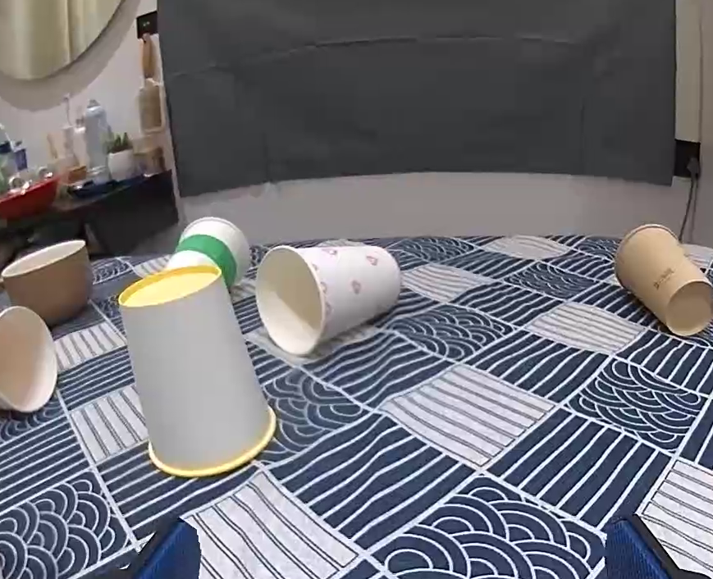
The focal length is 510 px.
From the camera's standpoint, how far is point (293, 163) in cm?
112.4

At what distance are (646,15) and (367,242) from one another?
2.899 ft

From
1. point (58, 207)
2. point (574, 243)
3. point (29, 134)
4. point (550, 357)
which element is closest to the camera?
point (550, 357)

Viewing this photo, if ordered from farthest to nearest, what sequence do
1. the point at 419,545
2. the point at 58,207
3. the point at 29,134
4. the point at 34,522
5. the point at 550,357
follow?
the point at 29,134 > the point at 58,207 > the point at 550,357 > the point at 34,522 > the point at 419,545

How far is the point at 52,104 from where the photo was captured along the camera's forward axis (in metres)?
1.113

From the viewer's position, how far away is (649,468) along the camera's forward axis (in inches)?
8.25

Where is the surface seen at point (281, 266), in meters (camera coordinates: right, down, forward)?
(-0.052, -0.016, 0.350)

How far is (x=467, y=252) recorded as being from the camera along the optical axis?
0.552 meters

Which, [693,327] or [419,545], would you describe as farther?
[693,327]

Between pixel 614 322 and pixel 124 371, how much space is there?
0.382 m

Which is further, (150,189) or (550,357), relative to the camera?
(150,189)

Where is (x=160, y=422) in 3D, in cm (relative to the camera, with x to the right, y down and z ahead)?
(-9.9, 6.3, 23.3)

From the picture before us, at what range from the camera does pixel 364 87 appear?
103.6 centimetres

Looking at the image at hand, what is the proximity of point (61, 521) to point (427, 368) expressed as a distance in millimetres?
237

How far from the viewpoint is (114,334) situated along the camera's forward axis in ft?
1.378

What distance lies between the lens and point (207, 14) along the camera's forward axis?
40.14 inches

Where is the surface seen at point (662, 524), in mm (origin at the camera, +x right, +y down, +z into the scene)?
(134, 98, 173)

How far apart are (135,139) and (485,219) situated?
2.818 feet

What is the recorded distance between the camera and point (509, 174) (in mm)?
1057

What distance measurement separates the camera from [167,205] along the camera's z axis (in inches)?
45.80

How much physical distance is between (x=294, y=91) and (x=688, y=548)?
1.092 m

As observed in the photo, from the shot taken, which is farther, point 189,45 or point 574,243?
point 189,45

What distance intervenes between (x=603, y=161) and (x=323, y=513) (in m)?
1.054
